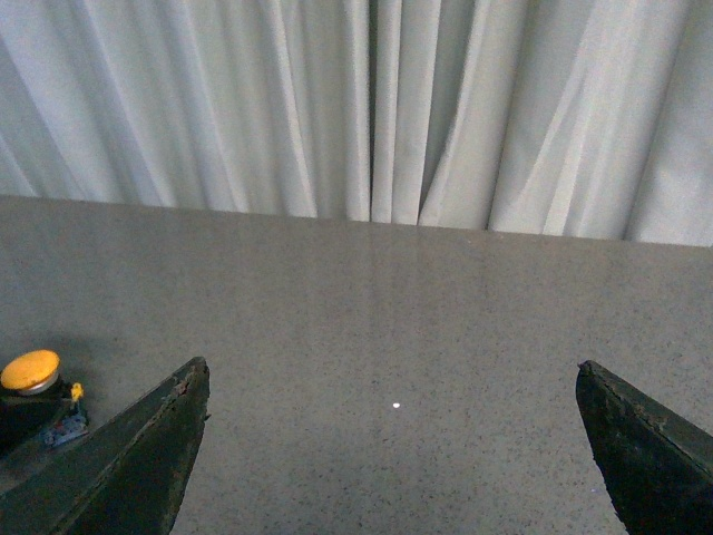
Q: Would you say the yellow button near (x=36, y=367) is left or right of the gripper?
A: Left, as far as I can tell.
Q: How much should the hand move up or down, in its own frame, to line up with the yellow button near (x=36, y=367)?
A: You'd move 161 mm down.
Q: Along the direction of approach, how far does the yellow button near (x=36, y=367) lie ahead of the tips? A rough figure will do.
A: Something like 178 mm.
